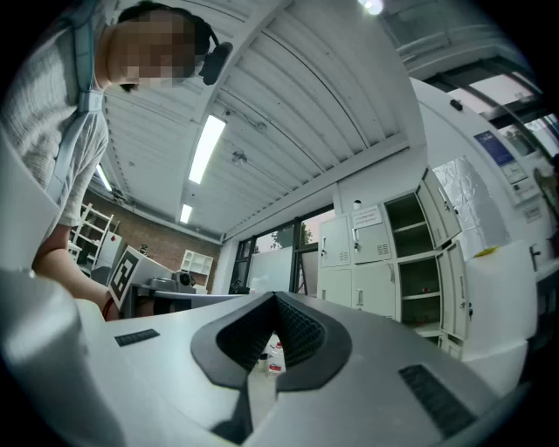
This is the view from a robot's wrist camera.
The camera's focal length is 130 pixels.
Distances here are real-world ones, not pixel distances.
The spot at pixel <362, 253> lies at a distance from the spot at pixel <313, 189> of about 1.45 meters.
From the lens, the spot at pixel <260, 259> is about 3.04 meters away.
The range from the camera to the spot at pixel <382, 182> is 1.28 meters.
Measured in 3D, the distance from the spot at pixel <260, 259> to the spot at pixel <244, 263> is 0.69 meters.
